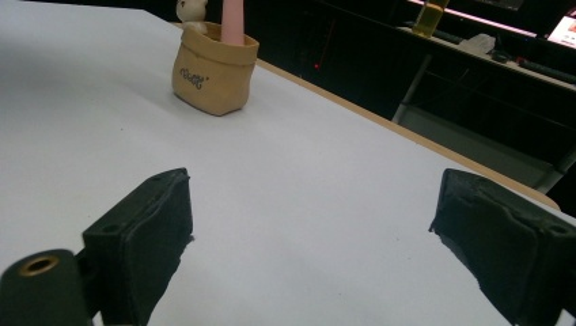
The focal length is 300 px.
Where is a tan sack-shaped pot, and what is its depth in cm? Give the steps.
Location: (212, 71)
Edges: (175, 59), (249, 78)
Size in the image = √((249 − 175)² + (78 − 59)²) = 76 px
Actual size ≈ 7.7 cm
Depth = focal length × actual size ÷ size in the image = 300 × 7.7 ÷ 76 = 30.4 cm
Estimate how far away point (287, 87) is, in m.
0.45
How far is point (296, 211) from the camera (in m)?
0.23
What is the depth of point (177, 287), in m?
0.15
